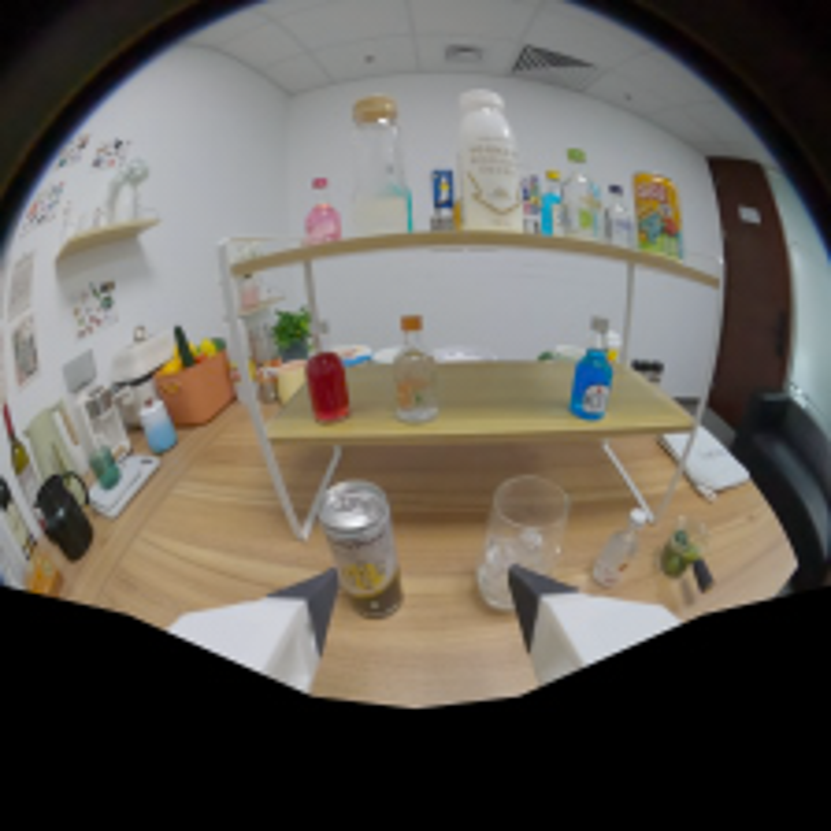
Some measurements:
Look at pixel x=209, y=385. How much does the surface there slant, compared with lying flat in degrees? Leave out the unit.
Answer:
83
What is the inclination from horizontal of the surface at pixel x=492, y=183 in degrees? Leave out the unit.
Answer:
90
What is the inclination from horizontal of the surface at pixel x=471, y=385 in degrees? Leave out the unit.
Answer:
1
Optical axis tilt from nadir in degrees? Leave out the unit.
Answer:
62
